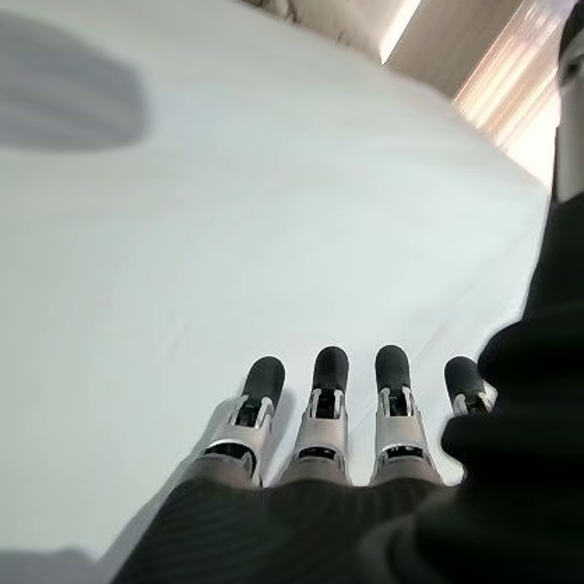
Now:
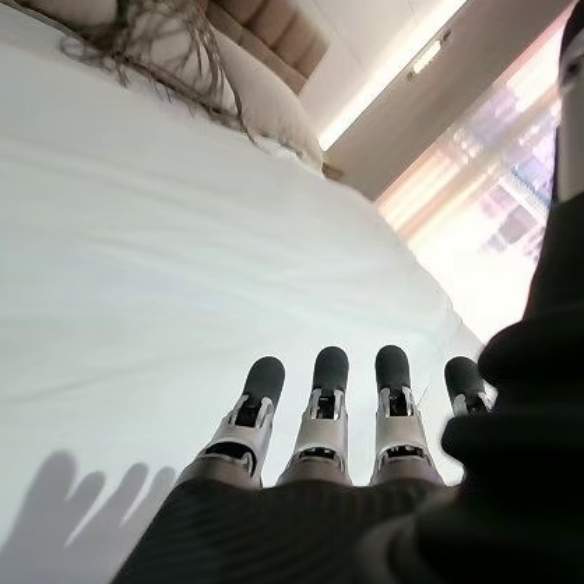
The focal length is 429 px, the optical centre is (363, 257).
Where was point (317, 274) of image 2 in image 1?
[411, 143]
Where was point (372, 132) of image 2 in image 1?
[432, 29]
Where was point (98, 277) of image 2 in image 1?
[212, 125]
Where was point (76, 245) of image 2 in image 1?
[184, 100]
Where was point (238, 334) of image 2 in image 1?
[350, 181]
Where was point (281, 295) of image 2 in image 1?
[381, 156]
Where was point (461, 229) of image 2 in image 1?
[546, 120]
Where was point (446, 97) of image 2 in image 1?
out of view
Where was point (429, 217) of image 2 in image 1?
[507, 113]
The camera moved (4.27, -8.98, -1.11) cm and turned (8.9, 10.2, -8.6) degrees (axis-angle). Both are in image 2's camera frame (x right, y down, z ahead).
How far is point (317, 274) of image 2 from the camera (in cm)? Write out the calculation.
Match in image 1: (411, 143)
Lens distortion: small
Corrected for the turn = (411, 143) rotated by (-8.9, -10.2, 8.6) degrees = (345, 215)
Shift in y = 215 - 274 = -59 px
Pixels from centre = 215 - 257 = -42 px
Depth = (focal length · move down - pixels from centre · move ahead) / shift = (429 · (-8.98) - (-42) · (-1.11)) / (-59) = (-3852.42 - 46.62) / (-59) = -3899.04 / (-59) = 66.1 cm
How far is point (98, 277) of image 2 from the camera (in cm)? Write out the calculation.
Match in image 1: (212, 125)
Lens distortion: small
Corrected for the turn = (212, 125) rotated by (-8.9, -10.2, 8.6) degrees = (146, 160)
Shift in y = 160 - 277 = -117 px
Pixels from centre = 160 - 257 = -97 px
Depth = (focal length · move down - pixels from centre · move ahead) / shift = (429 · (-8.98) - (-97) · (-1.11)) / (-117) = (-3852.42 - 107.67) / (-117) = -3960.09 / (-117) = 33.8 cm
